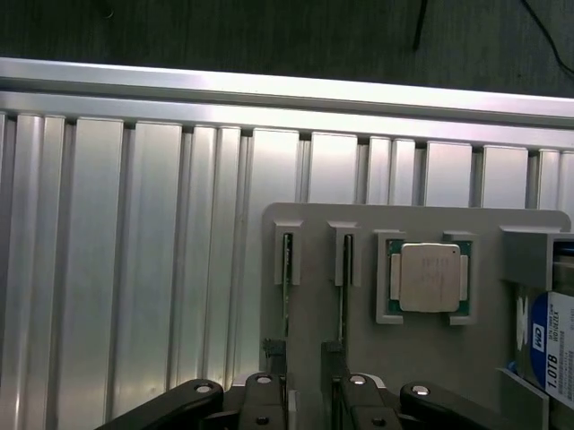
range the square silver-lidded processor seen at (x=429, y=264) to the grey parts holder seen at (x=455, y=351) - 66 millimetres
